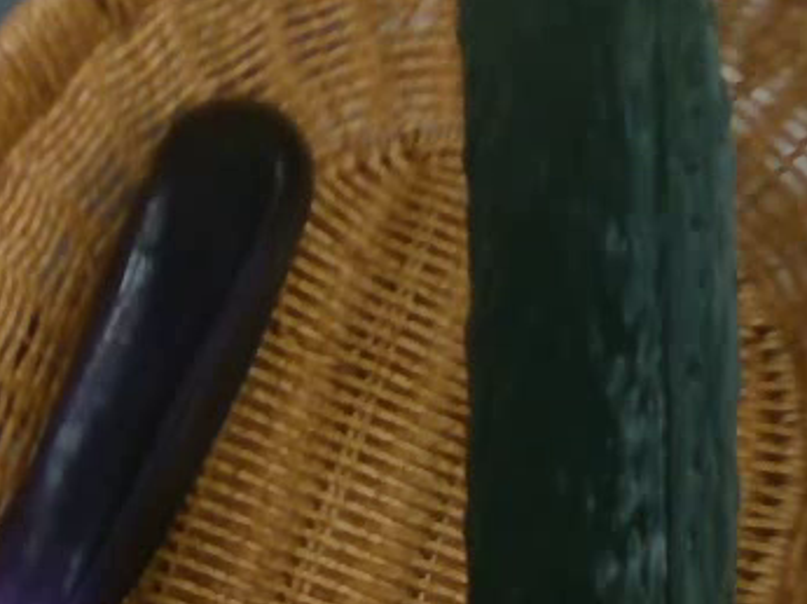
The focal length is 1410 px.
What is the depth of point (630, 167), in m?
0.143
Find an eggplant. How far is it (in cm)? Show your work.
Location: (94, 513)
Edges: (33, 464), (167, 527)
Span in the image = √((167 − 33)² + (527 − 464)²) = 148 px
Real span ≈ 3.6 cm
Distance = focal length × real span / span in the image = 1410 × 3.6 / 148 = 34.3 cm
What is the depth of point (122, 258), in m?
0.360
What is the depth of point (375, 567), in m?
0.360
